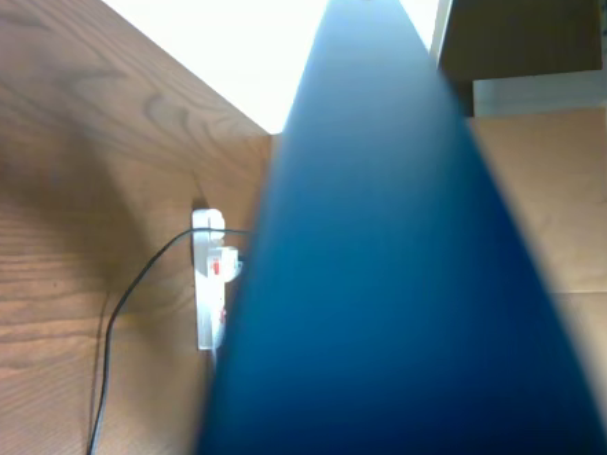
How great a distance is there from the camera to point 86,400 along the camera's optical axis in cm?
43.5

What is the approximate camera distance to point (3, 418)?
35.2cm

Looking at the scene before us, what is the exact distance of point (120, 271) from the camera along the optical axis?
49.9cm

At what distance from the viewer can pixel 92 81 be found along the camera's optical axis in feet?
1.548

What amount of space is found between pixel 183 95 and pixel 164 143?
102 mm

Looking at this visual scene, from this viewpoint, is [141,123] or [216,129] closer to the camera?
[141,123]

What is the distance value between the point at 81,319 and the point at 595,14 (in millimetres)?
1112

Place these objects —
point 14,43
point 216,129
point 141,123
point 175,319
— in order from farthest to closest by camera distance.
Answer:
point 216,129, point 175,319, point 141,123, point 14,43

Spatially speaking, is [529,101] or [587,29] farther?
[529,101]

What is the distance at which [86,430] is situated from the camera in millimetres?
433

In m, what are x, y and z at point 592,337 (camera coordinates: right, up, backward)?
(0.628, -0.240, -0.903)

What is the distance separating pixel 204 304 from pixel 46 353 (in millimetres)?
282

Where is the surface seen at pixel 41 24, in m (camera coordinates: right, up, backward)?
(-0.224, 0.176, -0.410)

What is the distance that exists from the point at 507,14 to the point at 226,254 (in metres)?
0.778

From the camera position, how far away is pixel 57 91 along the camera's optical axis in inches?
16.65

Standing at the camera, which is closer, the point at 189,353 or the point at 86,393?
the point at 86,393

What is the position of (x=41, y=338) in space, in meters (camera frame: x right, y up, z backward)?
(-0.213, -0.092, -0.389)

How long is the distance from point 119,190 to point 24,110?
0.438ft

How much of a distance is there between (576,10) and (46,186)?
1043mm

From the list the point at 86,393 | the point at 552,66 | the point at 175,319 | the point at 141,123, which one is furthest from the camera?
the point at 552,66

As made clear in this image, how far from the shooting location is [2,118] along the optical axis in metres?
0.366

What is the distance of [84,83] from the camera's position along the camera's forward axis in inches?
18.12

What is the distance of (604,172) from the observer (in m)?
0.887
